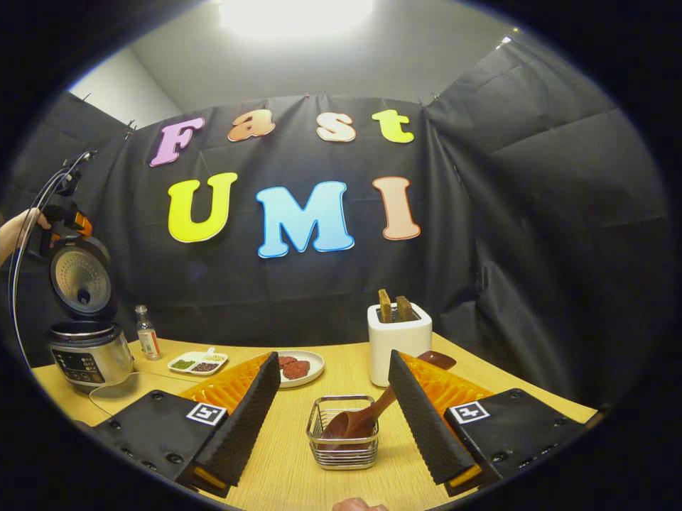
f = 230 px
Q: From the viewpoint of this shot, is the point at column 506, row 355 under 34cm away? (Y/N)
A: N
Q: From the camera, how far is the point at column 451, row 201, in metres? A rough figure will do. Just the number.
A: 0.87
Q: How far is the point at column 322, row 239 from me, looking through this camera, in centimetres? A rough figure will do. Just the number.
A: 81
